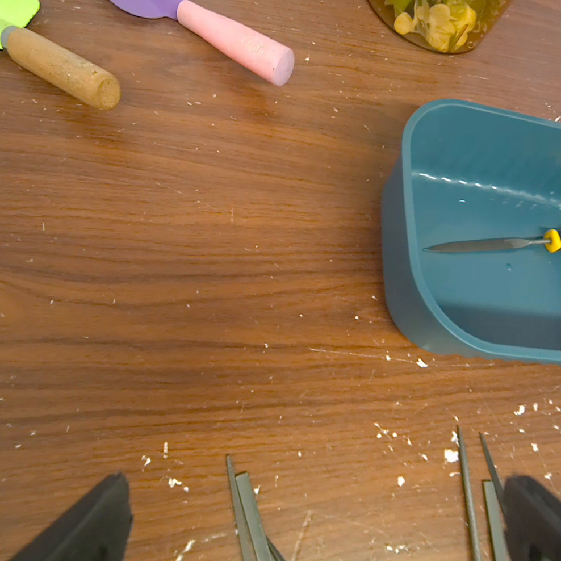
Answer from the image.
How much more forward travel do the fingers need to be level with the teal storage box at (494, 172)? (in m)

0.250

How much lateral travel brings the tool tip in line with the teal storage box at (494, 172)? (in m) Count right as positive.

0.150

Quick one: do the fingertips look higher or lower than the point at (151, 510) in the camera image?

higher

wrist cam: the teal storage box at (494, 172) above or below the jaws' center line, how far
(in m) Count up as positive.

0.011

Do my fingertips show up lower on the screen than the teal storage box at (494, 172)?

yes

